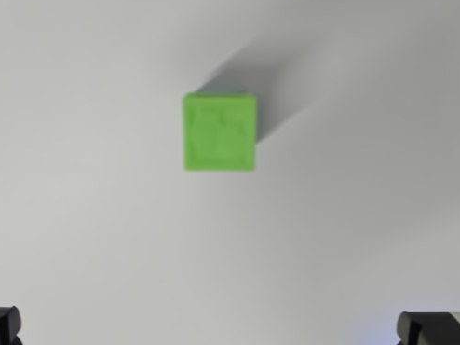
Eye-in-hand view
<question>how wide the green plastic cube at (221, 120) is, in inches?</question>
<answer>2.1 inches.</answer>
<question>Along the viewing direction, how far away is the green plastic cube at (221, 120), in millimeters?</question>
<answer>344 millimeters.</answer>
